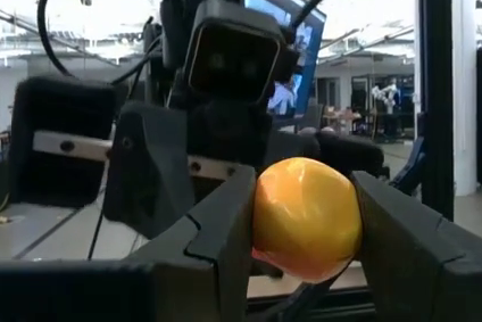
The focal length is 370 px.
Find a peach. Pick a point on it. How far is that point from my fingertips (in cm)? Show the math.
Where the fingertips would meet: at (303, 185), depth ≈ 11.0 cm
Peach: at (307, 220), depth ≈ 8.5 cm
Ahead = object depth − fingertip depth = 8.5 − 11.0 = -2.5 cm
Right of the fingertips ≈ -0.1 cm
Down from the fingertips ≈ 0.4 cm
Distance = √(ahead² + right² + down²) = √((-2.5)² + (-0.1)² + 0.4²) = 2.5 cm
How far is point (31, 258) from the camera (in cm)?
273.2
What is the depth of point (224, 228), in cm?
6.9
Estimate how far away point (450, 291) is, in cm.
5.7
